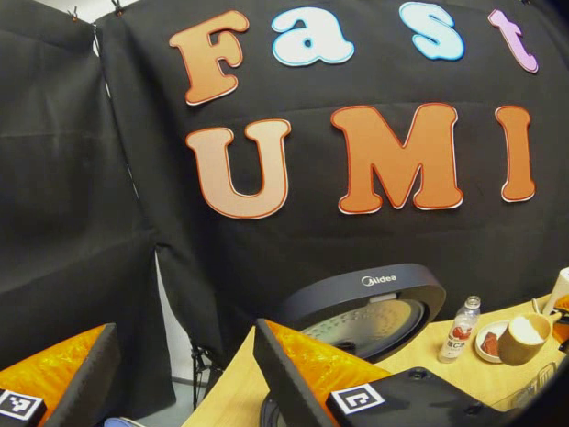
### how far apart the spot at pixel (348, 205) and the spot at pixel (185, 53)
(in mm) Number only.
732

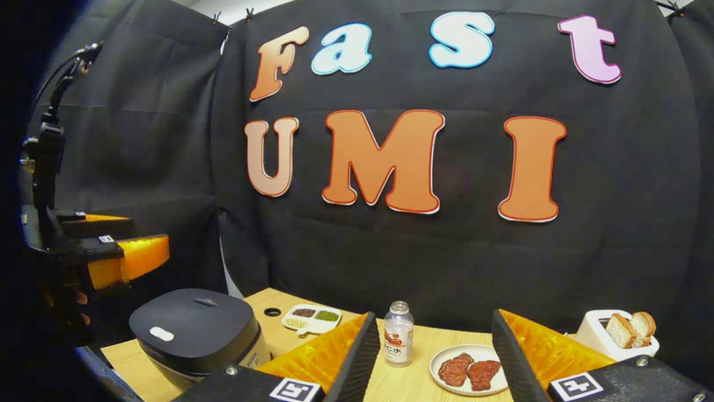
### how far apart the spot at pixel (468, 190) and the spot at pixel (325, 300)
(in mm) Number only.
649

